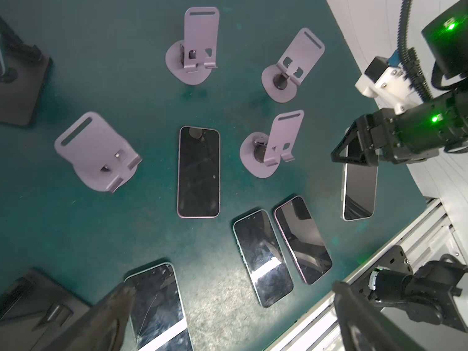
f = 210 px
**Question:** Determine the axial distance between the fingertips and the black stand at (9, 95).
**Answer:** about 25.3 cm

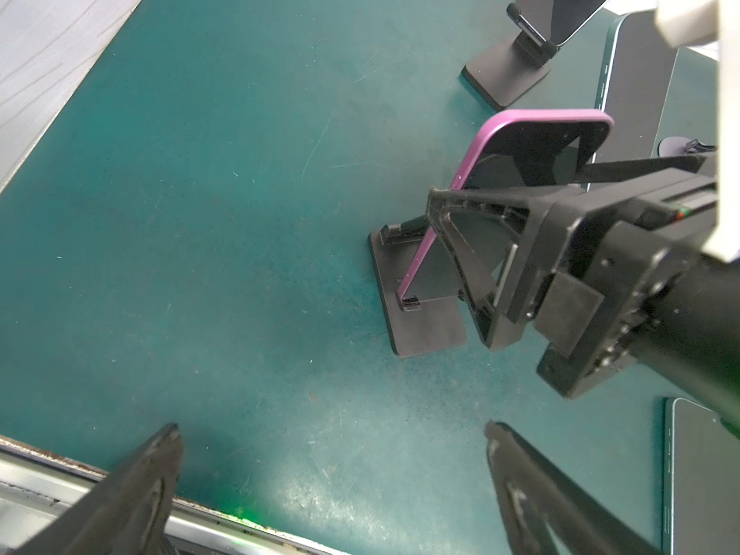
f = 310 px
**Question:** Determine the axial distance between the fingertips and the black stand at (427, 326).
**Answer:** about 16.6 cm

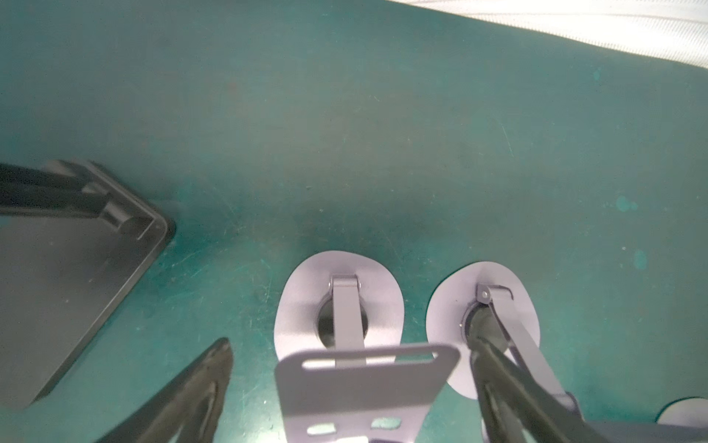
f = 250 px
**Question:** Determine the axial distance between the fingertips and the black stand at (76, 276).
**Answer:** about 5.1 cm

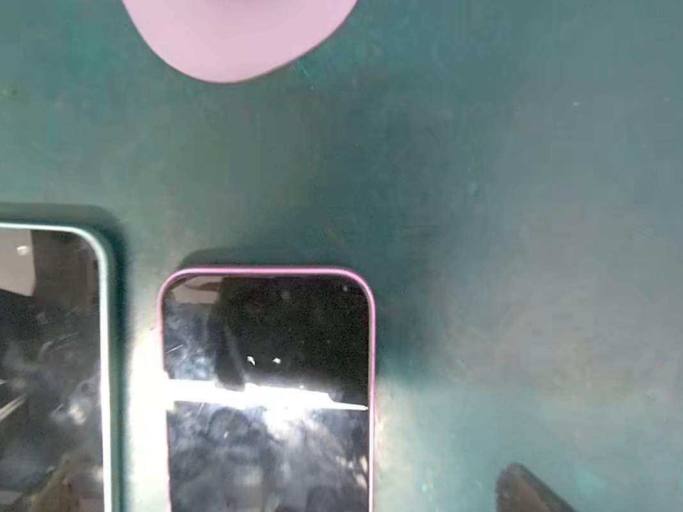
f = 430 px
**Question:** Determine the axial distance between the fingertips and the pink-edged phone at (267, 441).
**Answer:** about 4.3 cm

